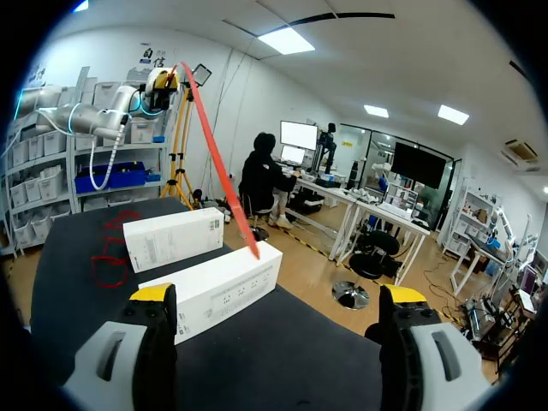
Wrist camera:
which one closer to camera, the point at (220, 306) or the point at (306, 230)?
point at (220, 306)
which one closer to camera, the point at (282, 79) or the point at (411, 280)?
point at (411, 280)
which one closer to camera, the point at (128, 224) or the point at (317, 199)?
point at (128, 224)
Length of the straight line joining the point at (128, 224) and the point at (282, 79)? Report lengths in cm.
381
At what distance from the camera does the point at (226, 318) appear? Report lengths in cm.
29
